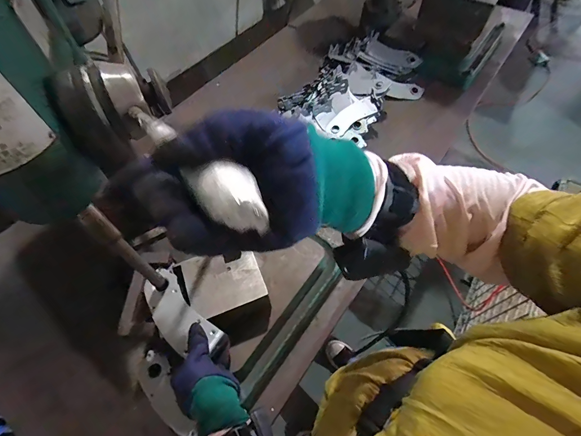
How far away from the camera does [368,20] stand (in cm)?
120.5

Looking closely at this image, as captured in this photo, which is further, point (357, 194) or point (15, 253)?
point (15, 253)

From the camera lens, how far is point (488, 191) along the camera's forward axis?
0.918ft

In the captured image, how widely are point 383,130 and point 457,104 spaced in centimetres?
50.6

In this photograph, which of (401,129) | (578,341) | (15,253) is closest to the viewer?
(578,341)

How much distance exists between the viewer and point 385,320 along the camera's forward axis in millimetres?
1365

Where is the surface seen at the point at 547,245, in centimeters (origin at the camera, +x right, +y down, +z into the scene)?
(20.3, 2.2, 24.3)

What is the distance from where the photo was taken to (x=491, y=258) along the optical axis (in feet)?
0.995

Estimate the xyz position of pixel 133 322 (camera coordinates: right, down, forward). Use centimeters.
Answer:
(-24.8, 16.5, 48.4)

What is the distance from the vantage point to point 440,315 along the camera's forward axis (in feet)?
4.267

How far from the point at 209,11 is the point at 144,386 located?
1477 millimetres

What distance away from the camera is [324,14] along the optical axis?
123.9 centimetres

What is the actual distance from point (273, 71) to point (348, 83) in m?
0.267

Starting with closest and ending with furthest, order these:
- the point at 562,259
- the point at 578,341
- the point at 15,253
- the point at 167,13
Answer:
the point at 578,341
the point at 562,259
the point at 15,253
the point at 167,13

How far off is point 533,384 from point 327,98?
844 mm

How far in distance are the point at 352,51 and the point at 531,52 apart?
1938mm

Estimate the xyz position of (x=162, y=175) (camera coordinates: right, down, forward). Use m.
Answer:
(-0.081, -0.026, 0.194)

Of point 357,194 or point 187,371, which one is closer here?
point 357,194

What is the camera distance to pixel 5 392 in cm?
57.0

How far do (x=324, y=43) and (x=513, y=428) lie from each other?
4.461 ft

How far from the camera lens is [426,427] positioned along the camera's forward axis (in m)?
0.221

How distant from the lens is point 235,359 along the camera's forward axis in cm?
53.1

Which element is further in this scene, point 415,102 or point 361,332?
point 361,332
